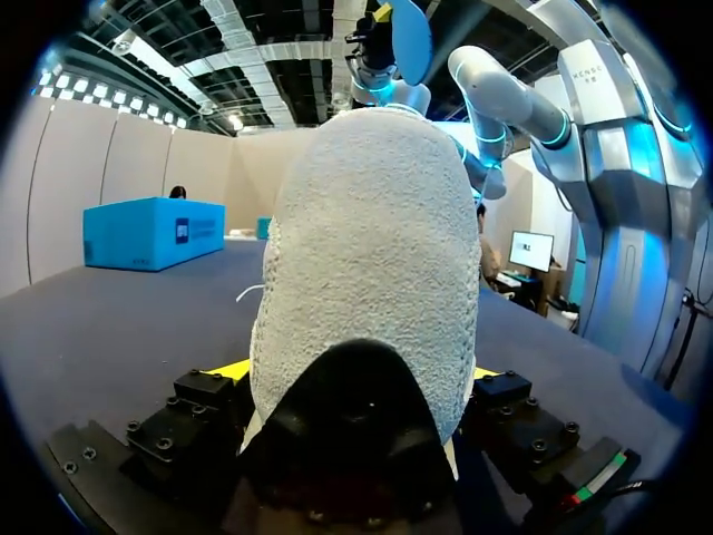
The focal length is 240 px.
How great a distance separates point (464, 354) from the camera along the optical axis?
56mm

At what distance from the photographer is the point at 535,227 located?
7.587 feet

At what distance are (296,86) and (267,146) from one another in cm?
333.1

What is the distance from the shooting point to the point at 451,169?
6.1 centimetres

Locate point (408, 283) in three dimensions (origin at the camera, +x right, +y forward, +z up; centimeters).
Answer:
(1.3, 5.5, -0.2)

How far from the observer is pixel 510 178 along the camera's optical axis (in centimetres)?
212.2

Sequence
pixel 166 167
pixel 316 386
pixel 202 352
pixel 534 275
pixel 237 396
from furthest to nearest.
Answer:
pixel 534 275 → pixel 166 167 → pixel 202 352 → pixel 237 396 → pixel 316 386

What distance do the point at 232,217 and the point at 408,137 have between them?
9.004 ft

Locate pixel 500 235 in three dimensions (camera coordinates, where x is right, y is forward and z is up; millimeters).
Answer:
(1601, 2201, 410)

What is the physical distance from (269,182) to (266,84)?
3.25m

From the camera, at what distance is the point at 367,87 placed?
1.379ft

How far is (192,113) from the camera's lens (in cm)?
374.3

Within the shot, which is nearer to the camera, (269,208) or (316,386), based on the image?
(316,386)

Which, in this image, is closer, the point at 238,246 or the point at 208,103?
the point at 238,246

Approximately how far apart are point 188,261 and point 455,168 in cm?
55.8

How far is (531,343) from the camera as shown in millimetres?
192

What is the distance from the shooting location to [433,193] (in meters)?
0.06

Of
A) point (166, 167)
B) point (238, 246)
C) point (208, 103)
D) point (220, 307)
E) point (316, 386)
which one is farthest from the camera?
point (208, 103)

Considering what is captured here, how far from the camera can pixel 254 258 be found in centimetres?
56.0

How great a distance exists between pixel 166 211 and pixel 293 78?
535.5 cm

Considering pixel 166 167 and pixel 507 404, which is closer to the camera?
pixel 507 404

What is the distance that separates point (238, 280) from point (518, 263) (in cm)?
265.0

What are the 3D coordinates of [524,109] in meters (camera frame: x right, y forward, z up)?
(0.343, 0.293, 0.330)
